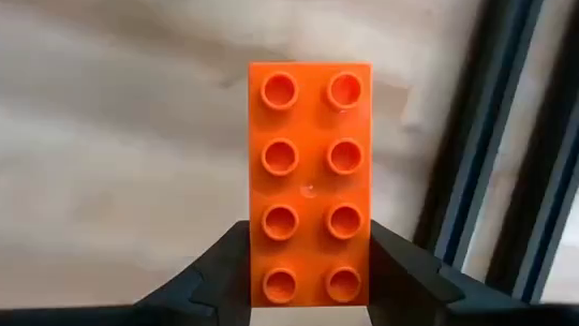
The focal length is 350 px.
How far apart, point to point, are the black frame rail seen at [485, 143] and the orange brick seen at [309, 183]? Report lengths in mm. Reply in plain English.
I'd say 142 mm.
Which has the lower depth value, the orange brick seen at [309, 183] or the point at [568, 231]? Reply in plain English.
The orange brick seen at [309, 183] is closer to the camera.
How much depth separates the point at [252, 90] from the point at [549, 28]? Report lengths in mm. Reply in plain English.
I'd say 118 mm.
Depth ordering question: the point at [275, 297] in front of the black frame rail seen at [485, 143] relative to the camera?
yes
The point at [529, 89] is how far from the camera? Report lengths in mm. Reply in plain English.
Roughly 202 mm.
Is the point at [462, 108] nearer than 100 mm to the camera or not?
no
